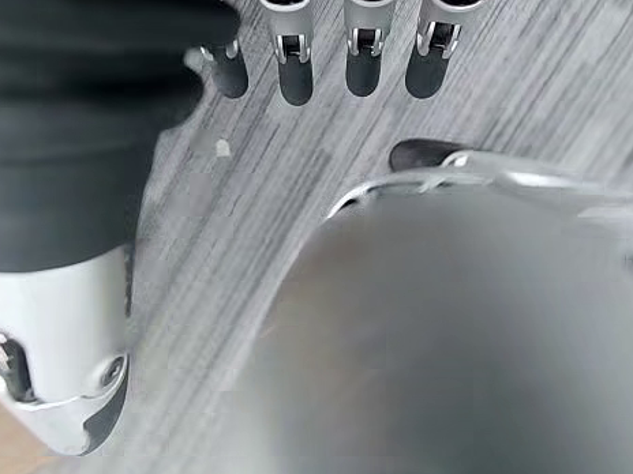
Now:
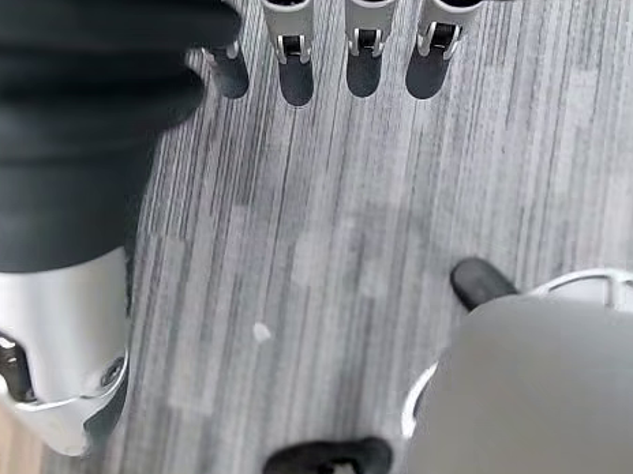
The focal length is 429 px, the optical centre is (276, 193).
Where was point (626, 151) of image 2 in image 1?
[617, 101]
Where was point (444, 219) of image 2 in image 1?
[420, 107]
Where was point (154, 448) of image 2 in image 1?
hidden
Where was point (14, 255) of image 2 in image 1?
on the gripper
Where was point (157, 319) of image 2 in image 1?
hidden
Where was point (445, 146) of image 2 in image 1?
hidden
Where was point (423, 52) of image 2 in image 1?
on the gripper
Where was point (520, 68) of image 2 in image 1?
out of view
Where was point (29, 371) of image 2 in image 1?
on the gripper
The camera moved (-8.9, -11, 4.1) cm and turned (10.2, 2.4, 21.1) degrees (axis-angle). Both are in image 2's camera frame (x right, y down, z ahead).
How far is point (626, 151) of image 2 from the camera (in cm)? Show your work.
Match in image 1: (617, 101)
Lens distortion: small
With the camera's turn undone = (617, 101) rotated by (-10.2, -2.4, -21.1) degrees = (537, 74)
Shift in x = 537 - 626 = -89 px
Pixels from centre = 537 - 276 = 261 px
Depth = (focal length × move right - pixels from centre × move ahead) / shift = (429 × (-8.9) - 261 × 4.1) / (-89) = (-3818.1 - 1070.1) / (-89) = -4888.2 / (-89) = 54.9 cm
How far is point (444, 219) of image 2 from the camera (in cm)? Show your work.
Match in image 1: (420, 107)
Lens distortion: small
With the camera's turn undone = (420, 107) rotated by (-10.2, -2.4, -21.1) degrees = (372, 143)
Shift in y = 143 - 219 = -76 px
Pixels from centre = 143 - 193 = -50 px
Depth = (focal length × move down - pixels from centre × move ahead) / shift = (429 × (-11) - (-50) × 4.1) / (-76) = (-4719 - (-205)) / (-76) = -4514 / (-76) = 59.4 cm
